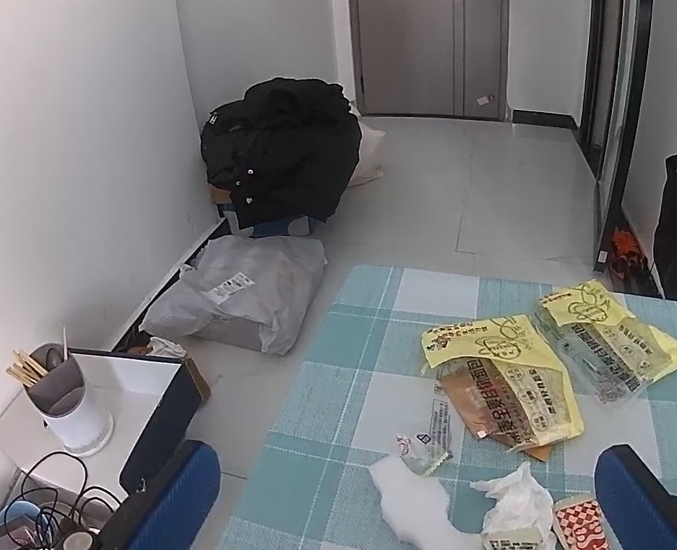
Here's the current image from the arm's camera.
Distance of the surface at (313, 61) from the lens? Around 2.01 m
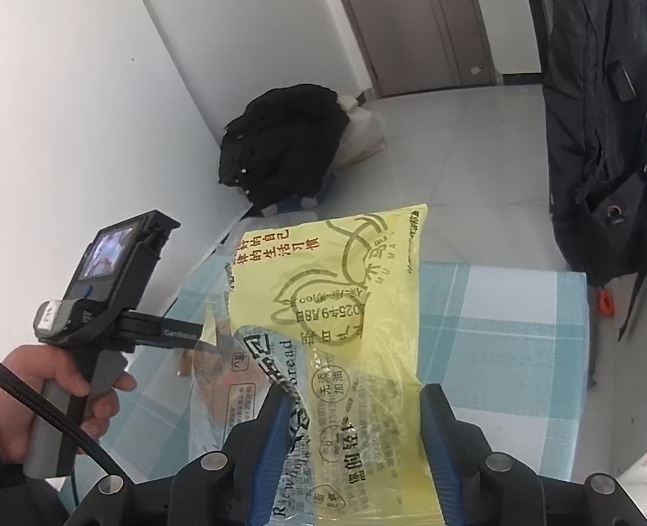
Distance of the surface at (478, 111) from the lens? Around 1.64 m
